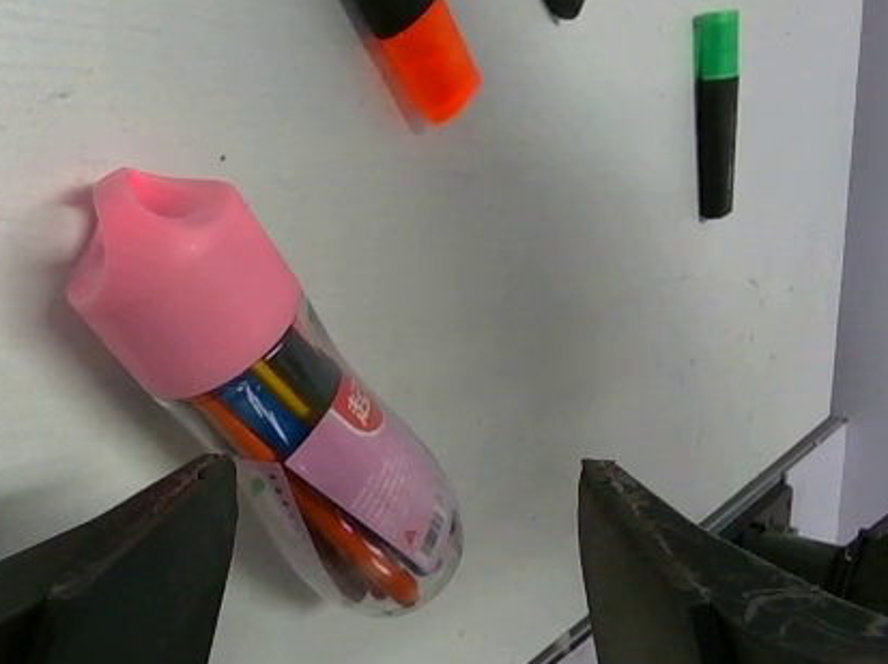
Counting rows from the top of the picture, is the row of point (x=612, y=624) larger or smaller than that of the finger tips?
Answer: Larger.
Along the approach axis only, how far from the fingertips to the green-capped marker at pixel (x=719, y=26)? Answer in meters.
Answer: 0.325 m.
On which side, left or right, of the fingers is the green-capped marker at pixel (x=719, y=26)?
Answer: Right.
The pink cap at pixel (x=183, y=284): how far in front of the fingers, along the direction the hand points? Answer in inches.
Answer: 1.5 in.
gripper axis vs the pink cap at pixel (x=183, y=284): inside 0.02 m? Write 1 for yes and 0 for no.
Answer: 0
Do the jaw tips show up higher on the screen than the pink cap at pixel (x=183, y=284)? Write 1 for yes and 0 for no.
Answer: 0.
